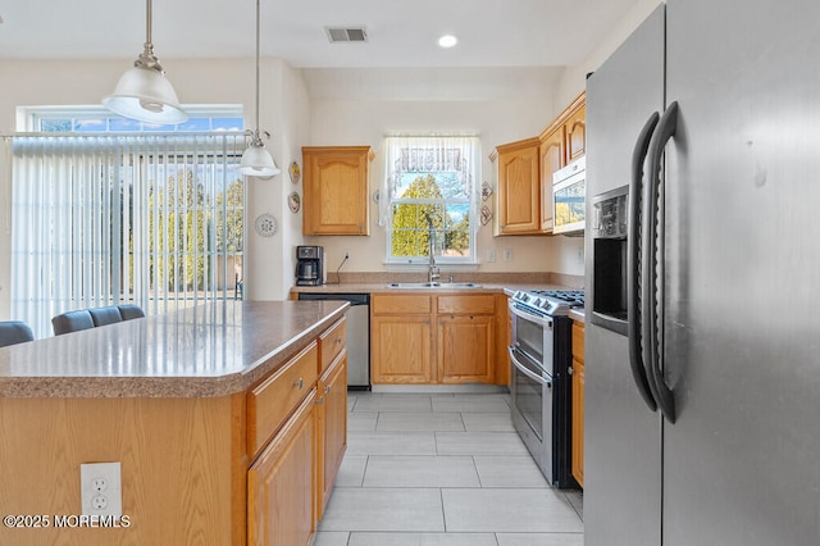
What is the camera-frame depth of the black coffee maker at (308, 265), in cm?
387.0
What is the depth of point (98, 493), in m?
0.895
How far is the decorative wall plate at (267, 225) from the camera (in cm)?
346.3
